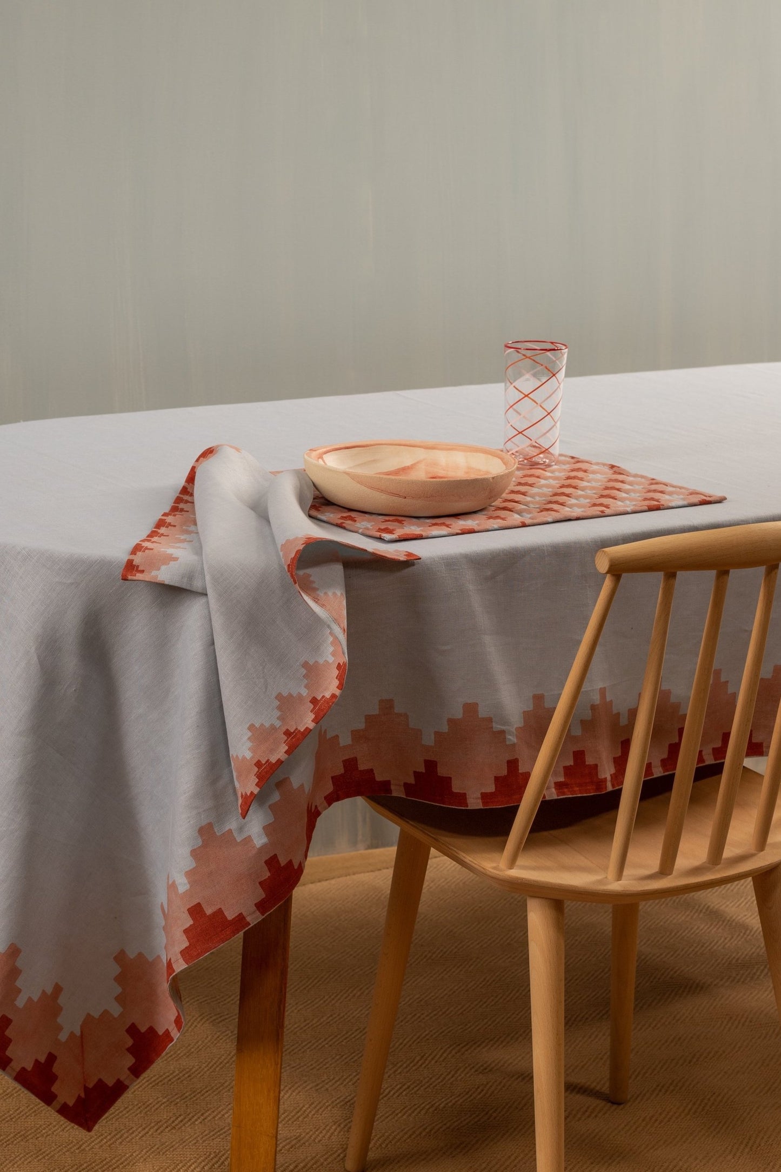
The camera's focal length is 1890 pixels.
1. What's the camera's distance to the chair spindle at column 643, row 730 (centimeters)? Just the number.
205
2. What's the camera's distance to the patterned placemat at column 531, row 501 (centimeters)? Just the number.
228
3. What's the camera's distance to the draped napkin (centimeters)? Just the number.
200
4. What's the camera's distance to the wooden bowl at column 411, row 477 (centimeters)? Just the number.
226
5. What's the camera's distance to point column 703, row 959 (centimeters)? Just the number.
313
6. What's the camera's distance to the tall glass tumbler (centimeters)? Just the number.
247
7. Report the depth value at point column 347, row 726. Report lengths in centimeters. Just the number.
212
